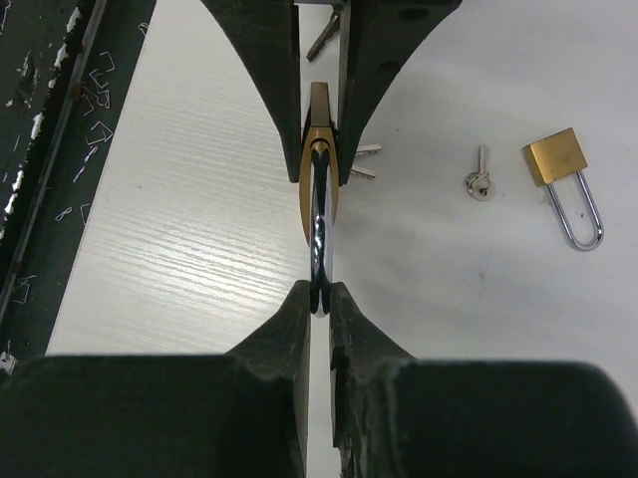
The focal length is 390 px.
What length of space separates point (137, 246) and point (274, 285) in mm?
85

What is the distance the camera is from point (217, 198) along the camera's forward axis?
23.3 cm

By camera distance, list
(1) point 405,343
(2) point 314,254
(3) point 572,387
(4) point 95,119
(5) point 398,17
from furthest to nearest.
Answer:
(4) point 95,119, (1) point 405,343, (2) point 314,254, (5) point 398,17, (3) point 572,387

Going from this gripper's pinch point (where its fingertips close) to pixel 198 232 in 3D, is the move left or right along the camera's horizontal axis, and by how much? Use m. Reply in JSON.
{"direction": "left", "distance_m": 0.073}

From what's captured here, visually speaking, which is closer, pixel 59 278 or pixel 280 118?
pixel 280 118

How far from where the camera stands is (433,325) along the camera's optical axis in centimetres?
23.0

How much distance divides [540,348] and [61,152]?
323 millimetres

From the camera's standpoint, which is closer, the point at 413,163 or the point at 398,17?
the point at 398,17

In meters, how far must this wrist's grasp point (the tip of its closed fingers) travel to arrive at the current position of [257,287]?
0.09

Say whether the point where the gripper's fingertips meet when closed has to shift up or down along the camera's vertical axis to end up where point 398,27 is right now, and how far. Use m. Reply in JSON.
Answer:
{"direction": "up", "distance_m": 0.077}

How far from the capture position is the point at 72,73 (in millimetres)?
247

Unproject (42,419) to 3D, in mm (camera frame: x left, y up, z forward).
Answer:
(22, -14, 31)

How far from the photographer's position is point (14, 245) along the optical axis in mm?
237

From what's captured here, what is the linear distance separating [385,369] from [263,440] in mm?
17

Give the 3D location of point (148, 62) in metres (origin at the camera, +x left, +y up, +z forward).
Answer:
(0.108, 0.112, 0.239)

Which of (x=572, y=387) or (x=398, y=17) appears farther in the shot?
(x=398, y=17)

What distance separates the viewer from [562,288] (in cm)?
23.3

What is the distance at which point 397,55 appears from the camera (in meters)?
0.12

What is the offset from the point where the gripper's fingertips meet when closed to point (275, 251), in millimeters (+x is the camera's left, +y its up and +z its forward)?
(27, 14, 82)

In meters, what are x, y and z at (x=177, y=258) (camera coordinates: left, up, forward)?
(0.085, -0.009, 0.230)

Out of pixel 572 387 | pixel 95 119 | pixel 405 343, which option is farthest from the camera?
pixel 95 119

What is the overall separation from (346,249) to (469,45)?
0.496ft

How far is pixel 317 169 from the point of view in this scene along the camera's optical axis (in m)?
0.15

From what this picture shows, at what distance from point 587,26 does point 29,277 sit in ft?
1.27

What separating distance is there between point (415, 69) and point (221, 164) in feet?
0.44

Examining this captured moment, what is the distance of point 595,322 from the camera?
232mm

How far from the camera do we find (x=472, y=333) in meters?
0.23
